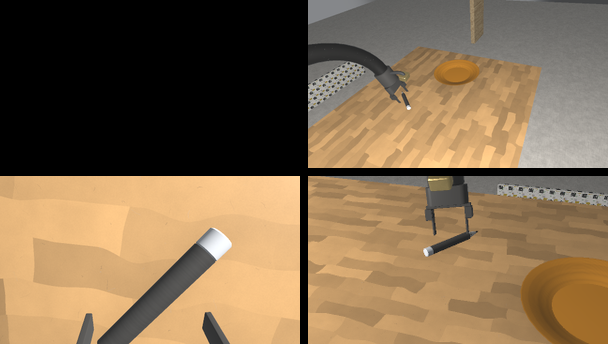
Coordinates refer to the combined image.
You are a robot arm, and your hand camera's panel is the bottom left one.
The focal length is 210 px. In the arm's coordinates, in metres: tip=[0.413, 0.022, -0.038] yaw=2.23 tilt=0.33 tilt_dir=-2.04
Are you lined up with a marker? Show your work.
Marker: at (160, 295)
Where the gripper would land: (149, 315)
Error right in the image ≈ 0.007 m
Error up in the image ≈ 0.014 m
Image right, in the arm's axes = (cos(yaw), sin(yaw)) = (cos(2.23), sin(2.23)) = (-0.612, 0.790)
Image up, in the arm's axes = (-sin(yaw), cos(yaw)) = (-0.790, -0.612)
Move = error right × image right + error up × image up = 0.007 × (-0.612, 0.790) + 0.014 × (-0.790, -0.612) = (-0.015, -0.003) m
New position = tip + move = (0.413, 0.022) + (-0.015, -0.003) = (0.398, 0.019) m
Length of the move = √((-0.015)² + (-0.003)²) = 0.015 m
Lined up (within 0.02 m)? 0.015 < 0.02, so yes
